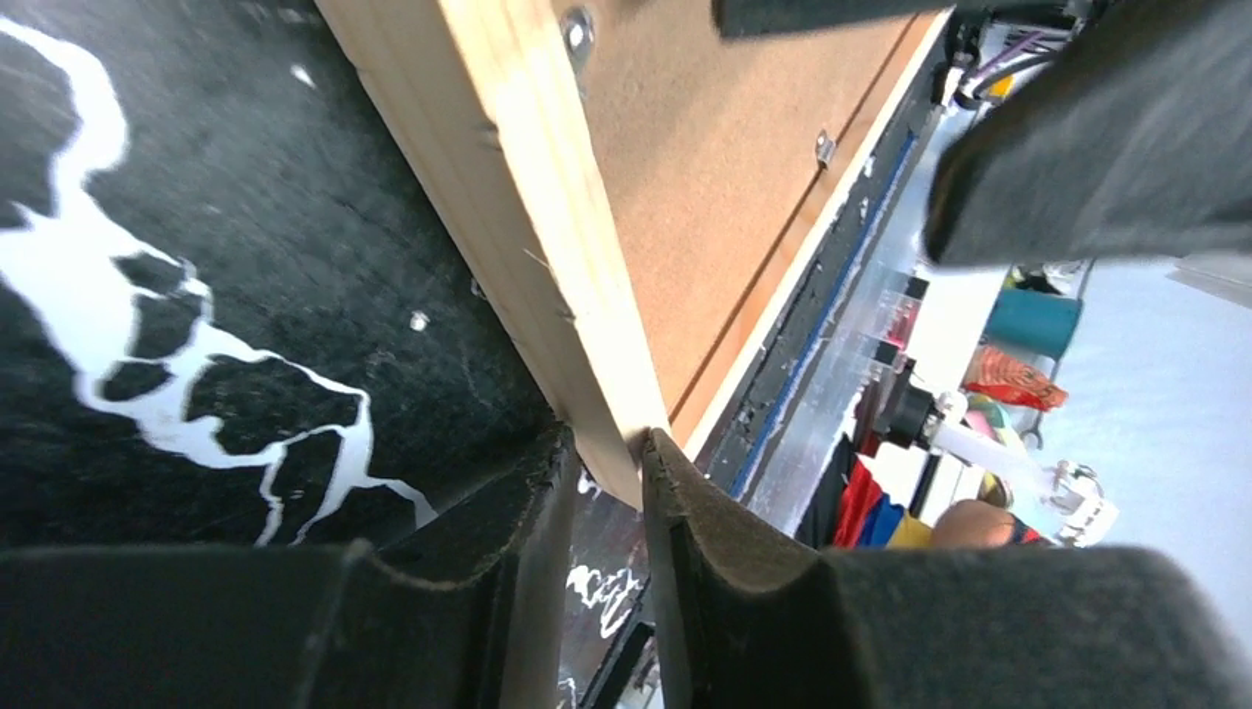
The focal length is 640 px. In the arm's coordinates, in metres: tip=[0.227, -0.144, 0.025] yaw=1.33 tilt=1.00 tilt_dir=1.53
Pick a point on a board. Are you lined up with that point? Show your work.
Board: at (637, 198)
Spot straight below the gripper: (604, 436)
Offset right in the image ≈ 0.023 m
Offset up in the image ≈ 0.049 m
Image right, in the arm's axes = (cos(yaw), sin(yaw)) = (cos(1.33), sin(1.33)) = (0.238, 0.971)
Image up, in the arm's axes = (-sin(yaw), cos(yaw)) = (-0.971, 0.238)
Move = offset right * image right + offset up * image up = 0.023 * (0.238, 0.971) + 0.049 * (-0.971, 0.238) = (-0.042, 0.034) m
New position = tip + move = (0.227, -0.144) + (-0.042, 0.034) = (0.185, -0.110) m
Length of the move = sqrt((-0.042)^2 + 0.034^2) = 0.054 m
Lined up (within 0.02 m)? 0.054 >= 0.02, so no
